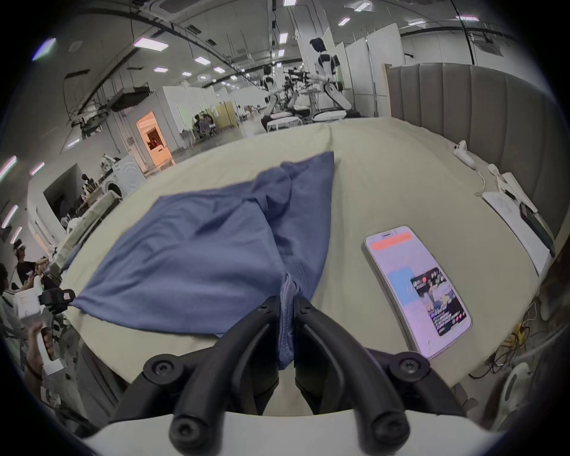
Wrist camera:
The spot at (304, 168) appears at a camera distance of 33 centimetres.
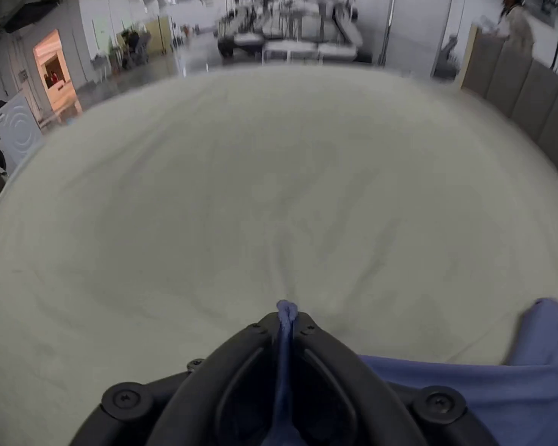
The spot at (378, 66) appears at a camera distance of 245 centimetres.
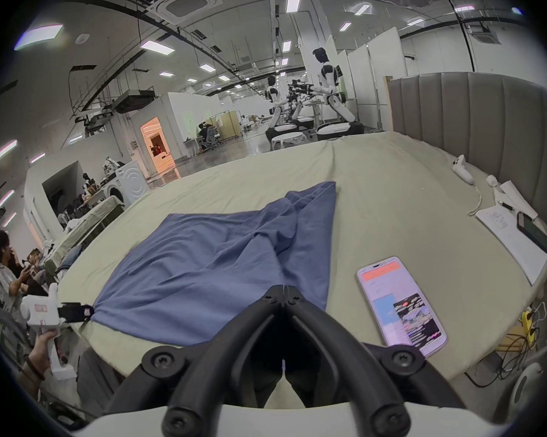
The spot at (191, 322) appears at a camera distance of 21 centimetres.
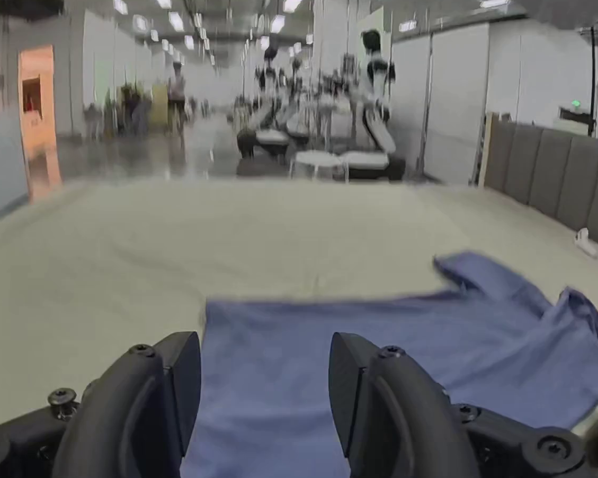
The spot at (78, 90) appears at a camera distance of 506 centimetres.
